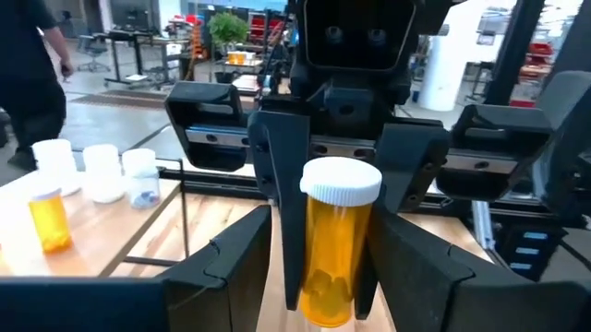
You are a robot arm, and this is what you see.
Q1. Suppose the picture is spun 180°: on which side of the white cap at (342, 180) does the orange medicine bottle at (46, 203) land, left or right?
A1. right

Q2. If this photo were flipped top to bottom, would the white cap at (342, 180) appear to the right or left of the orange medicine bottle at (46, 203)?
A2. right

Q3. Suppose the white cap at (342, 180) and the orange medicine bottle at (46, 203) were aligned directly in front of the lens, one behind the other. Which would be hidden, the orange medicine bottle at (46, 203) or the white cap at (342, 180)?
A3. the orange medicine bottle

